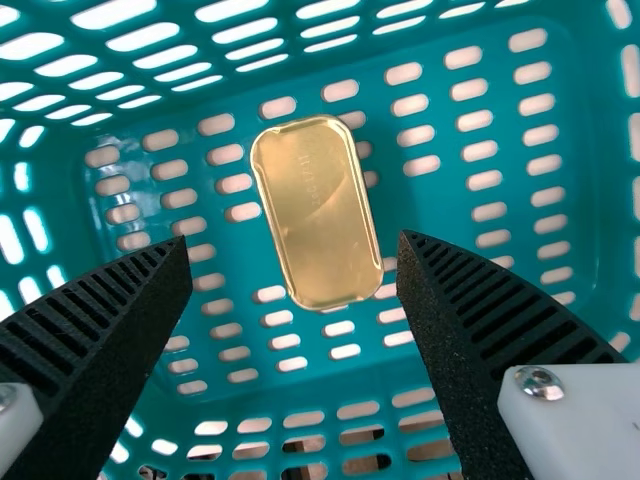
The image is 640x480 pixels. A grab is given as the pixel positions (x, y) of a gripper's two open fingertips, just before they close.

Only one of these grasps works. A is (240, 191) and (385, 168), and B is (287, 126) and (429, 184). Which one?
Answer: A

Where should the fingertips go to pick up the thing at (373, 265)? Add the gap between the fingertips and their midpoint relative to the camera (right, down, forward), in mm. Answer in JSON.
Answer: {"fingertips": [[256, 223], [383, 191]], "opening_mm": 74, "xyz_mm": [0, -15, 220]}

